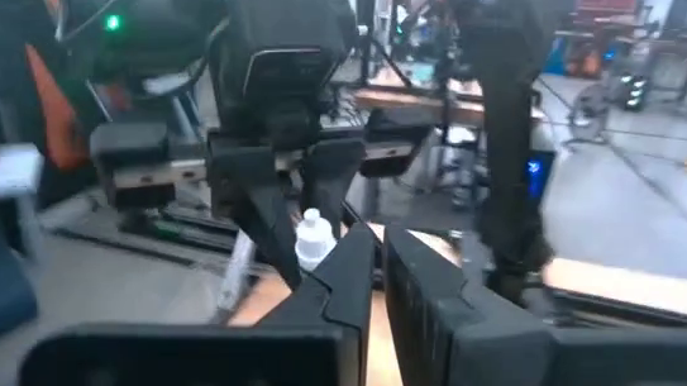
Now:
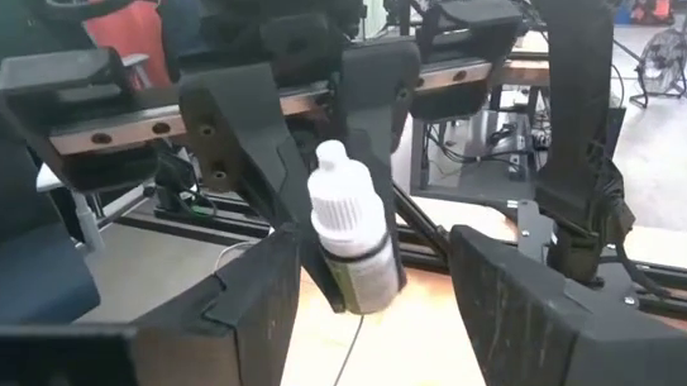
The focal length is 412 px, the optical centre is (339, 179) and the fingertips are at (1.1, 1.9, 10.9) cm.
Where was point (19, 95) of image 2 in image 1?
[109, 153]
